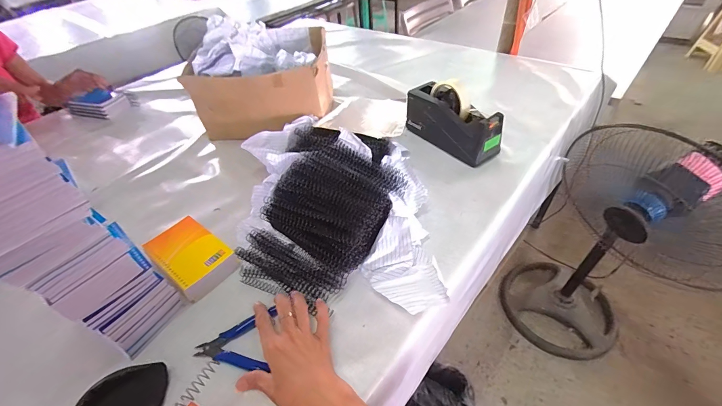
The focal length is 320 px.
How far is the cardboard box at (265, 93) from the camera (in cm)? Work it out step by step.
Endpoints: (177, 80), (325, 40)
Actual size ≈ 35.1 cm
Size in the image = √((325 − 177)² + (80 − 40)²) = 153 px
Depth = focal length × actual size / size in the image = 320 × 35.1 / 153 = 73.4 cm
